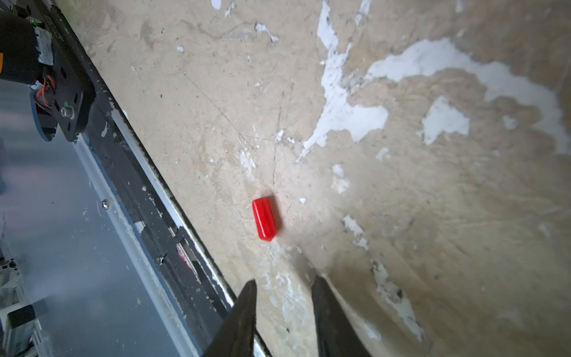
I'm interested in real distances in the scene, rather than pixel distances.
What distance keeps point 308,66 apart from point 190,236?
0.141 m

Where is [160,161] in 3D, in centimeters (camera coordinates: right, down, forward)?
(-10.3, -1.3, 16.7)

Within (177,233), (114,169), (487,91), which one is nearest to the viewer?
(487,91)

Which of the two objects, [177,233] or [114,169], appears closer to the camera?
[177,233]

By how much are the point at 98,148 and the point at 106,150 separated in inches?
0.65

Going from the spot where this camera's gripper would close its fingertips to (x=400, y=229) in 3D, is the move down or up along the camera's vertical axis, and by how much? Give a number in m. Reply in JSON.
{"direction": "up", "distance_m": 0.029}

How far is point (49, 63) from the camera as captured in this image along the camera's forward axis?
0.218 metres

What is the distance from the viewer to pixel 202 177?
146 mm

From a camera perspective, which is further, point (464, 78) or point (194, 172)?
point (194, 172)

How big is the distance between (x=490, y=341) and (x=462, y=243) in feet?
0.122

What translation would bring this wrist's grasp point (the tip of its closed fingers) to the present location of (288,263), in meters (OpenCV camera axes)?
(0.002, -0.004, 0.024)

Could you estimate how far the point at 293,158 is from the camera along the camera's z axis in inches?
4.33

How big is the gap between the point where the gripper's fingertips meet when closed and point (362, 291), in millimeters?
39

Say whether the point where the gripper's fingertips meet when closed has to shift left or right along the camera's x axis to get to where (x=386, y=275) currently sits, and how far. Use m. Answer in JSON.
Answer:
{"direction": "right", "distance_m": 0.048}

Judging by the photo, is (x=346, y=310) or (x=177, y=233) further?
(x=177, y=233)

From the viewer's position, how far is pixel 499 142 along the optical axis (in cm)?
7.2

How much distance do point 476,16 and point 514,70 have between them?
0.072 feet

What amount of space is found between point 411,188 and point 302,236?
0.058m

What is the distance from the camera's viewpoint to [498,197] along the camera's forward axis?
7.4 cm

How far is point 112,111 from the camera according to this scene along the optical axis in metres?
0.193

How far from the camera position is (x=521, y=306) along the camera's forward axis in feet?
0.242

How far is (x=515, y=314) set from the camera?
75mm

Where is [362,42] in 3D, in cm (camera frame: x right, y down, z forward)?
(3.5, -5.6, 8.9)

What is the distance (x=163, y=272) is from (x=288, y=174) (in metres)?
0.153

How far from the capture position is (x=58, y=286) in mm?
312

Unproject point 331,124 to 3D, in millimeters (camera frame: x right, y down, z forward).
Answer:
(23, -25, 99)

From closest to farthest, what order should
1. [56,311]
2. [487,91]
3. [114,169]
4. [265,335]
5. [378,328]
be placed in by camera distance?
[487,91]
[378,328]
[265,335]
[114,169]
[56,311]
